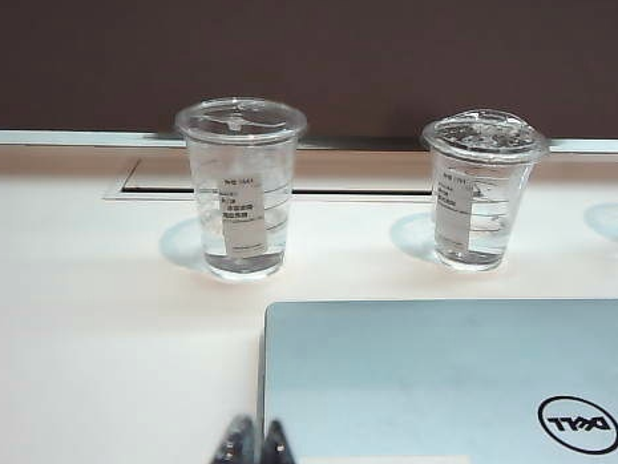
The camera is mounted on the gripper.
Which way, right or left, should the view swing so the shot moves off the laptop and onto the taller cup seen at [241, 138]?
Answer: Left.
Suppose a toss meant for the taller cup hit the laptop instead. Did it go wide to the left or right of the target, as seen by the camera?
Answer: Right.
